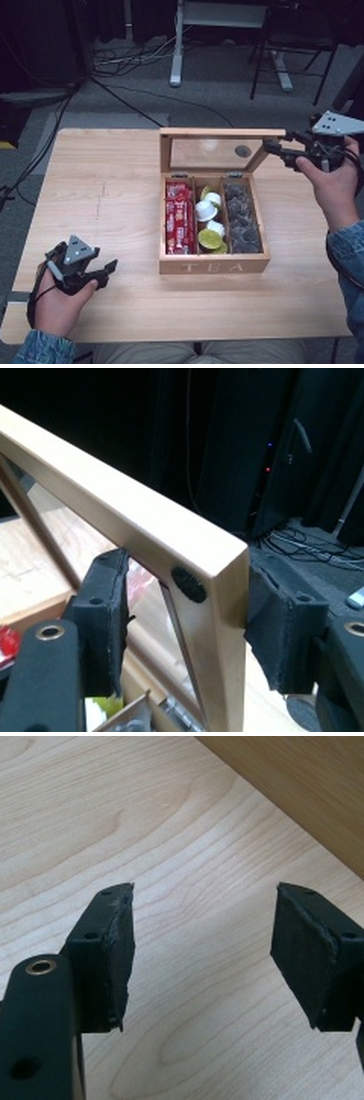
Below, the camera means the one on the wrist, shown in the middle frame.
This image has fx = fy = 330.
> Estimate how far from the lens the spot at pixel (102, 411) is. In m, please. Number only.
1.371
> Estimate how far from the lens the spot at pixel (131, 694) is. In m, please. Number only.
0.292
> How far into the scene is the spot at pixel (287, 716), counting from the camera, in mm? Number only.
358
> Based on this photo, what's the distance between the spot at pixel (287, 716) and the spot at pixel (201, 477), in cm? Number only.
141.4
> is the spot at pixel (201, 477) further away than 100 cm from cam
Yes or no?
Yes.
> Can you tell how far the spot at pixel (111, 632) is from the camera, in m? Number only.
0.071
